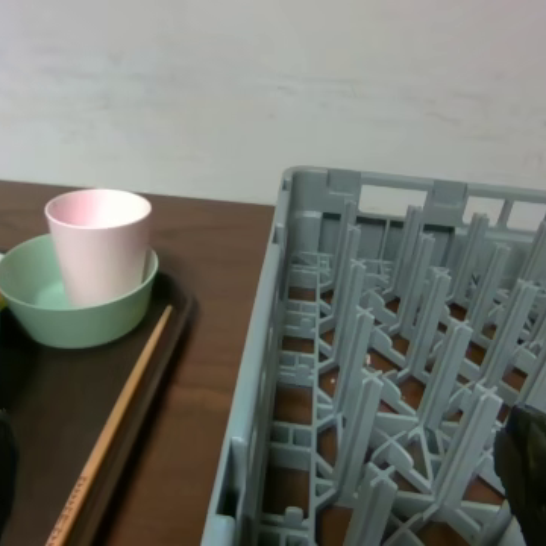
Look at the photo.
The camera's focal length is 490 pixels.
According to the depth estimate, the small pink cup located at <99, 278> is 35.4 cm from the camera.
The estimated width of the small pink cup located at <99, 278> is 6.4 cm.
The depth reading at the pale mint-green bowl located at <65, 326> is 33.5 cm.
